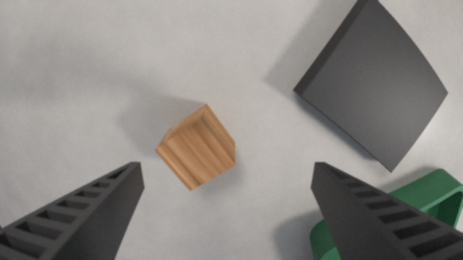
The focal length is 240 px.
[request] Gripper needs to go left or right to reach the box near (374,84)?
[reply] Confirmed: right.
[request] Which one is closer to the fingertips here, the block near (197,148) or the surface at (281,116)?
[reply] The block near (197,148) is the nearer one.
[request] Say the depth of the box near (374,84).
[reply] Its depth is about 0.154 m.
